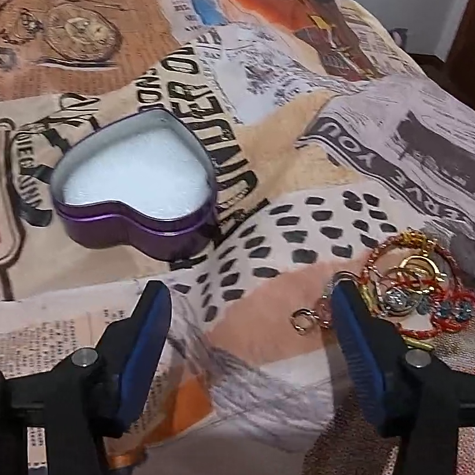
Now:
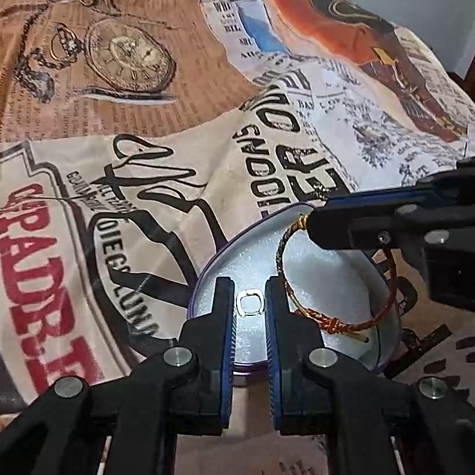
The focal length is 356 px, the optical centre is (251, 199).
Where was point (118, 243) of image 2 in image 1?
[29, 149]
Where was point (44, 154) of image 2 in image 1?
[4, 112]
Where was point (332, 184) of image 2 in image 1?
[208, 106]
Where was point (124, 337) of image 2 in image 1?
[18, 208]
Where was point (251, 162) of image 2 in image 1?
[141, 93]
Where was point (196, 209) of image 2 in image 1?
[86, 122]
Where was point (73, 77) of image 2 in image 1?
[31, 50]
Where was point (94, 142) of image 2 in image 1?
[44, 100]
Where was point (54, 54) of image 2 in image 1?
[17, 33]
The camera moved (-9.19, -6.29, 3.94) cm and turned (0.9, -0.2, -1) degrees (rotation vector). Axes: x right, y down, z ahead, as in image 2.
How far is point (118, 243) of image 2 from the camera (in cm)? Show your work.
In image 1: (29, 149)
Lens distortion: too large to triangulate
Depth by eye ≈ 19.3 cm
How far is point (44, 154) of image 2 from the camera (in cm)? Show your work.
In image 1: (4, 112)
Lens distortion: too large to triangulate
Depth by eye ≈ 32.0 cm
